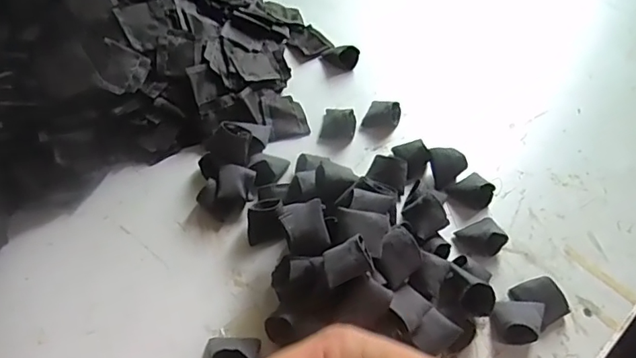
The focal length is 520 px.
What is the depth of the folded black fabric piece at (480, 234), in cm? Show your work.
Endpoints: (466, 225), (496, 254)
Real span ≈ 3.9 cm
Span in the image = √((496 - 466)² + (254 - 225)²) = 42 px
Depth = focal length × real span / span in the image = 520 × 3.9 / 42 = 48.3 cm
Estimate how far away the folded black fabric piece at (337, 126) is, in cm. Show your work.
Endpoints: (321, 124), (356, 124)
Real span ≈ 3.9 cm
Span in the image = 356 - 321 = 35 px
Depth = focal length × real span / span in the image = 520 × 3.9 / 35 = 57.9 cm
